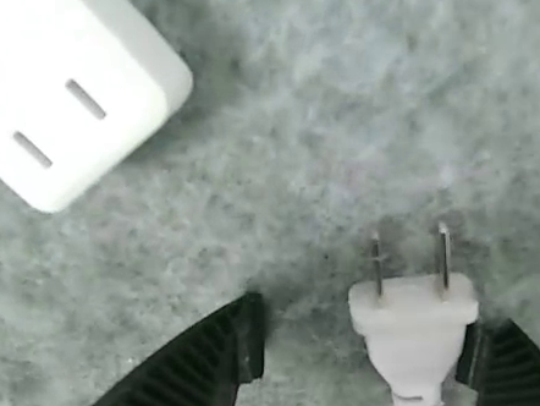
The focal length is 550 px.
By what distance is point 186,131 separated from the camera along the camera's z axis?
10.6 cm

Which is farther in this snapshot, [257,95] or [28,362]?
[28,362]

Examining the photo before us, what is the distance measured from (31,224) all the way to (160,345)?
3.8cm

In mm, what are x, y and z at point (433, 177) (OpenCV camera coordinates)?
(31, -5, 105)

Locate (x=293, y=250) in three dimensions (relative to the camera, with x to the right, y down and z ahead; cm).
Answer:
(0.5, 1.0, 11.4)

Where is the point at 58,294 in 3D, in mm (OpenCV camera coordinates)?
(-46, 20, 124)

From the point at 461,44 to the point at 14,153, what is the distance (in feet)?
0.251

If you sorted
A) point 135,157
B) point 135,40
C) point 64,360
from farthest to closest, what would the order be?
point 64,360, point 135,157, point 135,40

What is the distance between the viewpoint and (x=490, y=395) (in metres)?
0.093

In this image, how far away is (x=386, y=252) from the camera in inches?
4.45

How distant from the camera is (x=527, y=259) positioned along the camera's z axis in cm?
11.0

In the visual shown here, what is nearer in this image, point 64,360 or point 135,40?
point 135,40

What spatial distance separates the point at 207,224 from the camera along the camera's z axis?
0.373 feet

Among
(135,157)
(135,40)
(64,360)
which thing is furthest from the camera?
(64,360)

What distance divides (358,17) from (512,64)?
0.092ft

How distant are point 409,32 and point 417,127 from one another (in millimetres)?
17

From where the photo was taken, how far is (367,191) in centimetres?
10.8

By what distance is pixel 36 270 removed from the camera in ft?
0.399

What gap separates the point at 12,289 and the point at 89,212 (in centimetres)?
2.8

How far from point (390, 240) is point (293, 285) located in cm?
2.3

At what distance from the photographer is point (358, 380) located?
12.7 cm

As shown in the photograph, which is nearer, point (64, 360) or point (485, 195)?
point (485, 195)

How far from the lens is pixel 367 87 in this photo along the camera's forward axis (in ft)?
0.327
